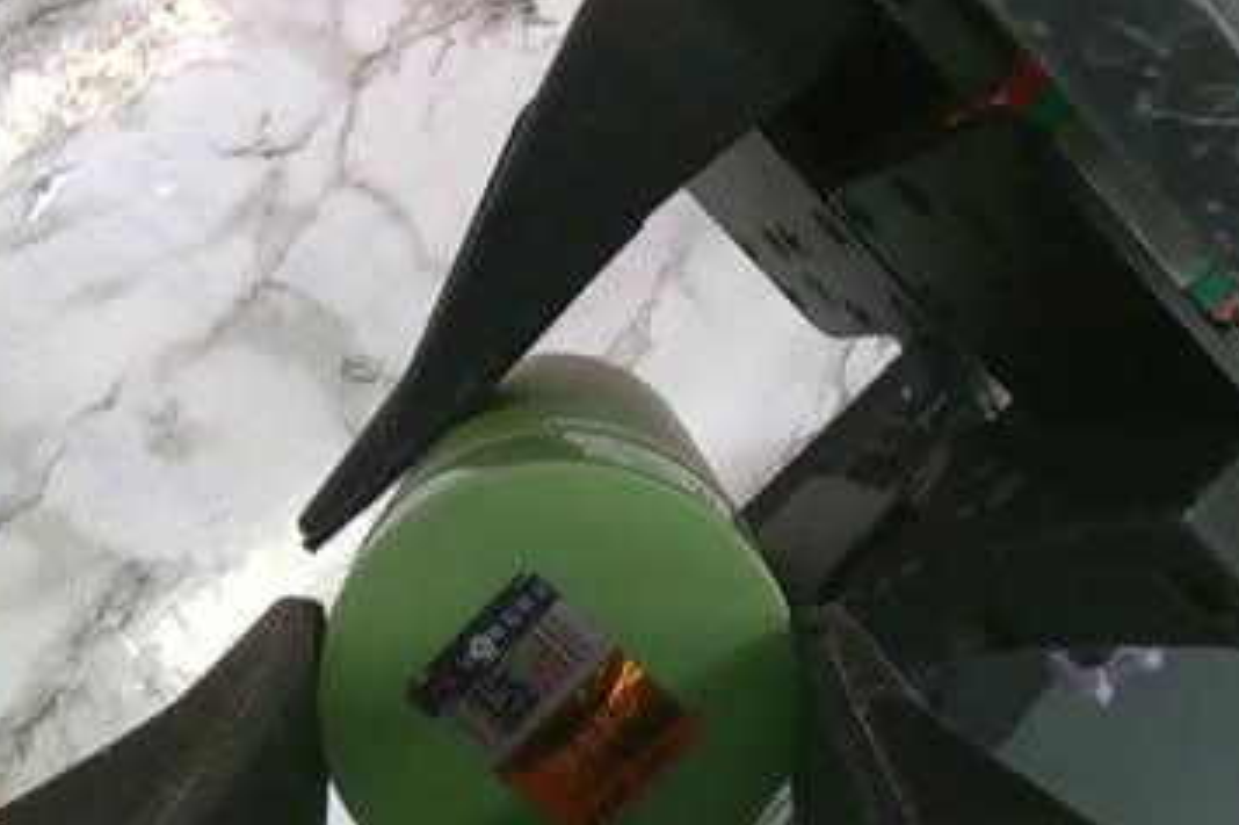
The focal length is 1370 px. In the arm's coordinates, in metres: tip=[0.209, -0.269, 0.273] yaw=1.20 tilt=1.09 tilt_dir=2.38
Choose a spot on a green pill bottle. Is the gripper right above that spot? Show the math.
Green pill bottle: pixel (558, 663)
Spot straight below the gripper: (574, 627)
Gap right in the image ≈ -0.009 m
Gap up in the image ≈ -0.004 m
Image right, in the arm's axes = (cos(yaw), sin(yaw)) = (cos(1.20), sin(1.20)) = (0.362, 0.932)
Image up, in the arm's axes = (-sin(yaw), cos(yaw)) = (-0.932, 0.362)
Move = gap right · image right + gap up · image up = -0.009 · (0.362, 0.932) + (-0.004) · (-0.932, 0.362) = (0.000, -0.010) m
New position = tip + move = (0.209, -0.269) + (0.000, -0.010) = (0.209, -0.279) m
Distance to move = √(0.000² + (-0.010)²) = 0.010 m
Lined up (within 0.02 m)? 0.010 < 0.02, so yes
